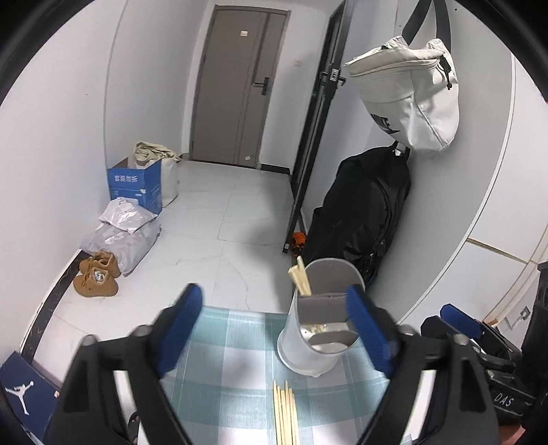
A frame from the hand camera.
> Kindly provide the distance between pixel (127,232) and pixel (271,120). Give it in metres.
about 1.866 m
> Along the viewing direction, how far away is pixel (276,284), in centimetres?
about 102.5 cm
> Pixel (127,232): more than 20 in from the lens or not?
yes
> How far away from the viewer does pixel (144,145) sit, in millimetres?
about 1151 mm
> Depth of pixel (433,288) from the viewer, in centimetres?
about 34.2 cm
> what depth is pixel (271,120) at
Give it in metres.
about 2.088 m
